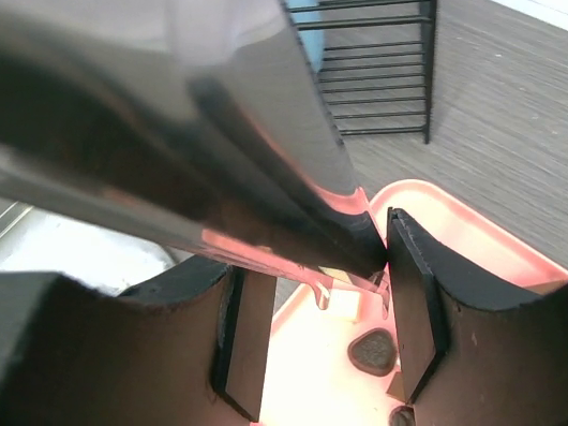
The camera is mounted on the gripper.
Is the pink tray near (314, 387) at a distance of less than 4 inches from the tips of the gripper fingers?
No.
